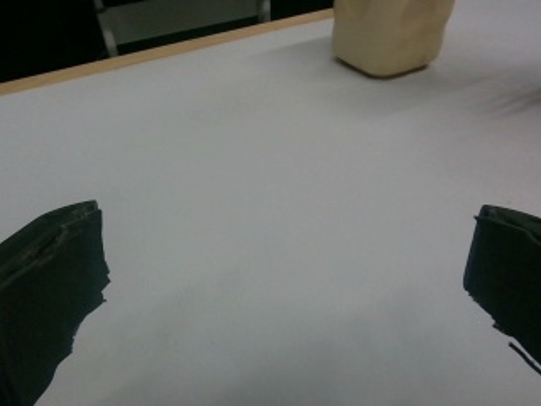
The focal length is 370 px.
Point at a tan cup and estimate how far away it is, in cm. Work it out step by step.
Pixel: (389, 27)
Endpoints: (332, 39), (442, 39)
Size in the image = 442 - 332 = 110 px
True size ~ 9.7 cm
Distance = focal length * true size / size in the image = 370 * 9.7 / 110 = 32.6 cm
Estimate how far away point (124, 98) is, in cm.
32.9
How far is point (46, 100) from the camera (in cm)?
33.3
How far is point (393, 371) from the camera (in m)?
0.141
